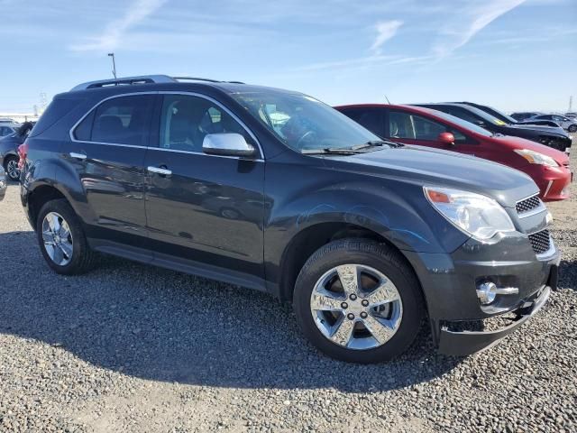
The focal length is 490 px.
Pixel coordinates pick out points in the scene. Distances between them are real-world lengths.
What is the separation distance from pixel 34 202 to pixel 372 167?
383cm

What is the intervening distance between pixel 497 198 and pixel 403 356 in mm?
1194

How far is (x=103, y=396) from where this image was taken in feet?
9.33

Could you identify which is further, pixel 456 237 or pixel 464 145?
pixel 464 145

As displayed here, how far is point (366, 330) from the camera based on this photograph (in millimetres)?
3152

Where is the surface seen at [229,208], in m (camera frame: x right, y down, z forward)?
(-0.42, -0.06, 3.49)

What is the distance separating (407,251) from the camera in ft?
9.34

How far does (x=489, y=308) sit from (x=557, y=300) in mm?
1645

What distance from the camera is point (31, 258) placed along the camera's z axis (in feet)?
18.5

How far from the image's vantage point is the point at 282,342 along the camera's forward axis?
349 cm

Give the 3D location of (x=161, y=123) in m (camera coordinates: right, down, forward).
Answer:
(-1.05, -0.78, 4.04)

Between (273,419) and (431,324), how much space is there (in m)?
1.07

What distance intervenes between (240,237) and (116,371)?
1193mm

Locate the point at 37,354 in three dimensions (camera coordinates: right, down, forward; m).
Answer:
(-1.73, 0.95, 3.35)

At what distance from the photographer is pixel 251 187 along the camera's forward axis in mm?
3402

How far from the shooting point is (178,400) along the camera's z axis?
2.79 metres

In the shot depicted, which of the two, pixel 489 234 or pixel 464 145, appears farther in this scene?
pixel 464 145

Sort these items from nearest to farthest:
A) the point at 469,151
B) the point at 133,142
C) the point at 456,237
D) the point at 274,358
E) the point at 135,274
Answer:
the point at 456,237 → the point at 274,358 → the point at 133,142 → the point at 135,274 → the point at 469,151

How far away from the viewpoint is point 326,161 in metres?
3.23

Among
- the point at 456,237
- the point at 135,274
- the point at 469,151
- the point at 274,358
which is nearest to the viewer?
the point at 456,237

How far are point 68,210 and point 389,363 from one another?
11.2 feet

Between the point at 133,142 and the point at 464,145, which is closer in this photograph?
the point at 133,142

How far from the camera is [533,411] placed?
2.60 m
